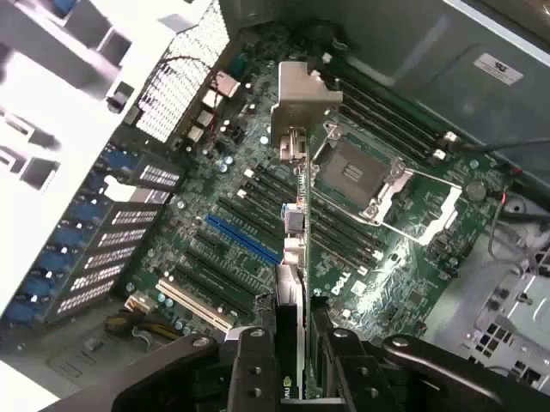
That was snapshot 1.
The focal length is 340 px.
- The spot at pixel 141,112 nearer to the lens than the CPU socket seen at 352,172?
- yes
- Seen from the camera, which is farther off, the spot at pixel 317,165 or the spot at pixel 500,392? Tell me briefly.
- The spot at pixel 317,165 is the farther one.
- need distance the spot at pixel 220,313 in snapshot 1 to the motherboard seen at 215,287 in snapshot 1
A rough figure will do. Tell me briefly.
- They're about 1 inch apart.
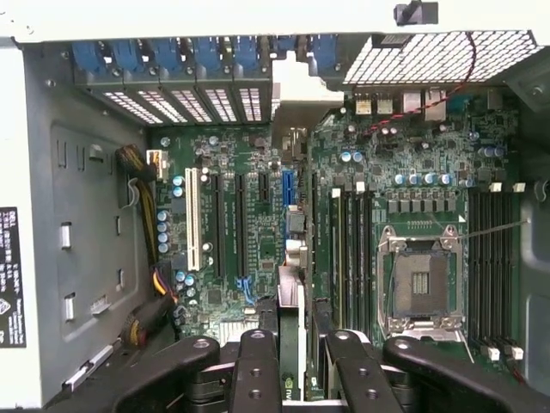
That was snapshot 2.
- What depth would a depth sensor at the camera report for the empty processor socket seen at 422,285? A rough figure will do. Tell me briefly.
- 12 inches or so.
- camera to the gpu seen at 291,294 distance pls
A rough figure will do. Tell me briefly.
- Somewhere near 6 inches.
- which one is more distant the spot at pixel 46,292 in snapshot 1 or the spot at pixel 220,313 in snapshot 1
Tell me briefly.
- The farther one is the spot at pixel 220,313 in snapshot 1.
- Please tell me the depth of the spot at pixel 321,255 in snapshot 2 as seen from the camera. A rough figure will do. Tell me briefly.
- Depth: 12 inches.
